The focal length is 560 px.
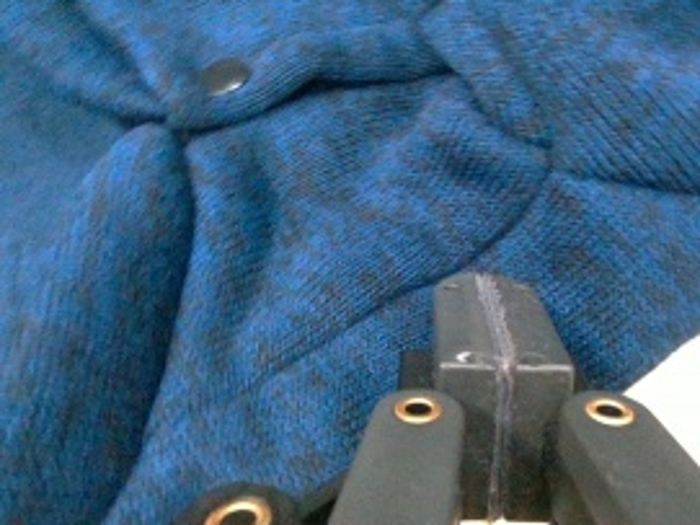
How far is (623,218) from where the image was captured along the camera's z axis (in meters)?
0.102

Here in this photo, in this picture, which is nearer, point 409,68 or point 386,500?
point 386,500

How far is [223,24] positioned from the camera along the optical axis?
0.166m

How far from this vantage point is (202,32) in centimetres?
16.6

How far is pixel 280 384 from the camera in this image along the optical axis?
0.326 feet

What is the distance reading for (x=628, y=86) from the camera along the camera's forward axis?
0.365ft

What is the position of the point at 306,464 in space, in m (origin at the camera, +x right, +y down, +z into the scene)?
(-0.007, 0.033, 0.092)

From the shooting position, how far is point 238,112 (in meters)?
0.142

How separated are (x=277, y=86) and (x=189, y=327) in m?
0.063

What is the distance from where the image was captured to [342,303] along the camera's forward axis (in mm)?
107

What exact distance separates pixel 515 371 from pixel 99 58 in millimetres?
153

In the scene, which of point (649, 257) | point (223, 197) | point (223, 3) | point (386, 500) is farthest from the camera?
point (223, 3)

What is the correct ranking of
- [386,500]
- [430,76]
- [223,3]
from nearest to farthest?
1. [386,500]
2. [430,76]
3. [223,3]

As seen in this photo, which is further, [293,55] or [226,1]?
[226,1]

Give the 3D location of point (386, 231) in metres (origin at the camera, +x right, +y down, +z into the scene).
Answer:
(0.008, -0.006, 0.113)

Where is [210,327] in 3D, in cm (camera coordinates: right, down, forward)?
(-2.8, 1.3, 11.8)

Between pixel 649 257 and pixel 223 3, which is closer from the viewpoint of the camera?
pixel 649 257

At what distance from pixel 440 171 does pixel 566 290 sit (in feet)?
0.124

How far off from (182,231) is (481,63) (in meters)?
0.079

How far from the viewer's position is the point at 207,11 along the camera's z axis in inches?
6.68

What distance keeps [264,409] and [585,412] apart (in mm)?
53

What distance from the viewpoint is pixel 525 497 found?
7.5cm
